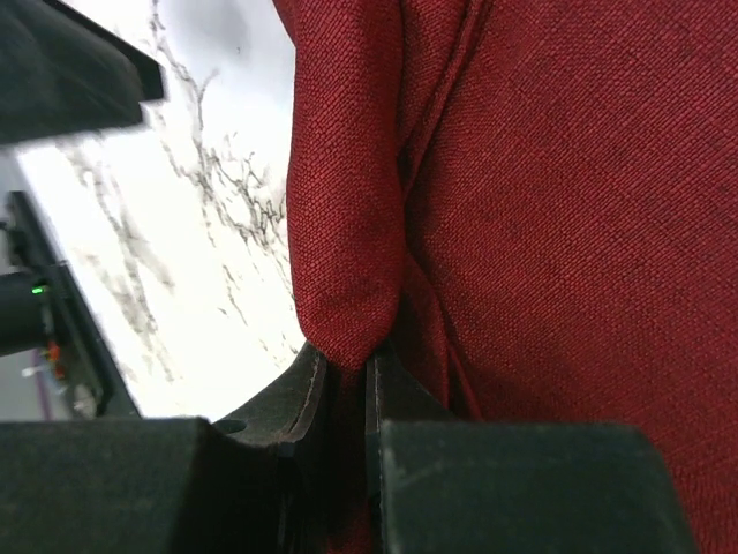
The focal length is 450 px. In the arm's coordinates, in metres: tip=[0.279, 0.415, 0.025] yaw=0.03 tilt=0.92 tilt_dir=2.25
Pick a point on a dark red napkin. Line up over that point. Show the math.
Dark red napkin: pixel (513, 181)
Where the gripper would land: (369, 333)
Error right in the image ≈ 0.051 m
Error up in the image ≈ 0.050 m
Image right, in the arm's axes = (cos(yaw), sin(yaw)) = (cos(0.03), sin(0.03)) = (1.000, 0.030)
Image up, in the arm's axes = (-sin(yaw), cos(yaw)) = (-0.030, 1.000)
Move = error right · image right + error up · image up = 0.051 · (1.000, 0.030) + 0.050 · (-0.030, 1.000) = (0.049, 0.052) m
Target = tip + move = (0.279, 0.415) + (0.049, 0.052) = (0.328, 0.467) m
Distance to move = √(0.049² + 0.052²) = 0.071 m
Lined up to begin with (within 0.02 m)? 0.071 ≥ 0.02, so no
